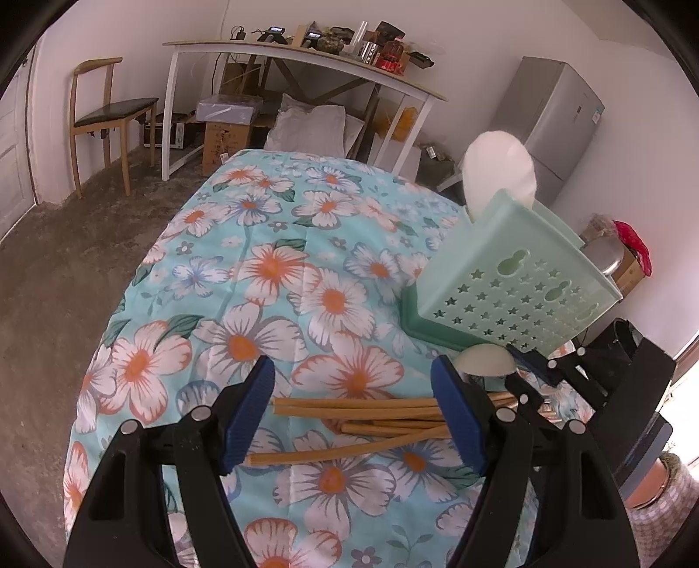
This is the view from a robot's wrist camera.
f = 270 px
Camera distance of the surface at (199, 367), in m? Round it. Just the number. 0.13
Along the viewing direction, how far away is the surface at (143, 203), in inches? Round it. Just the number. 35
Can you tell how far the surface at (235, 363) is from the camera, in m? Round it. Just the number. 0.14
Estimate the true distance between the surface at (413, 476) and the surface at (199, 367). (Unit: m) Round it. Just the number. 0.14
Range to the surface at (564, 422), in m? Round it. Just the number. 0.21
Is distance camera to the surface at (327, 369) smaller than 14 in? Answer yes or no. Yes.
